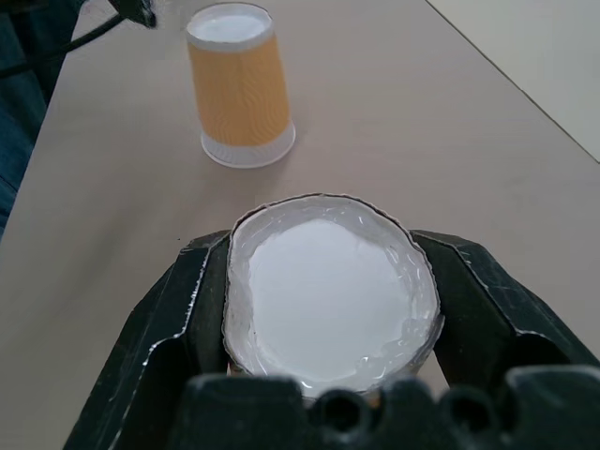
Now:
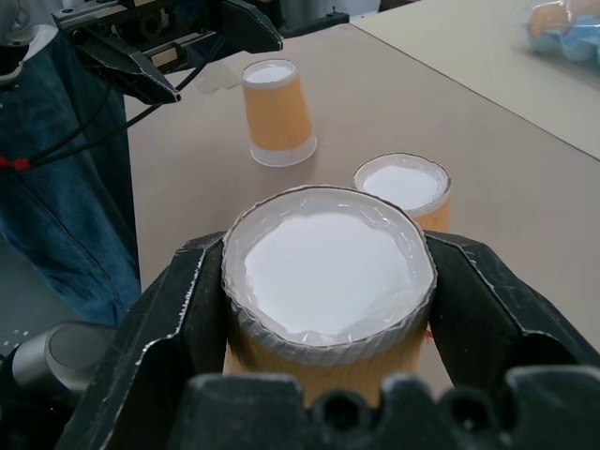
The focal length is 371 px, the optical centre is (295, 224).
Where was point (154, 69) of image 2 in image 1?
out of view
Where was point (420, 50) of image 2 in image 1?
[478, 22]
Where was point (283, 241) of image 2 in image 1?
moved
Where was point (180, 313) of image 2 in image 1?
on the gripper
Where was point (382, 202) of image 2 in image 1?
moved
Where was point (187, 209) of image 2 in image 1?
[96, 210]
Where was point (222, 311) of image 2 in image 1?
on the gripper
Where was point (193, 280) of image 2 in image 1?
on the gripper
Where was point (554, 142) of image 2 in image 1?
out of view
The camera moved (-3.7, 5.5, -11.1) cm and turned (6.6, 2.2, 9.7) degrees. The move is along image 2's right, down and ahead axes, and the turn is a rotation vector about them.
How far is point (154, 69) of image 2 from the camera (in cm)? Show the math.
In image 1: out of view, so can't triangulate
Depth by eye ≈ 17.3 cm
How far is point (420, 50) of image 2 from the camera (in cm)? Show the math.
In image 1: (478, 22)
Lens distortion: small
With the camera's turn undone = (478, 22) rotated by (-6.6, -2.2, -9.7) degrees = (421, 53)
Shift in y = 53 - 50 = 3 px, too small to triangulate
Depth by eye ≈ 53.7 cm
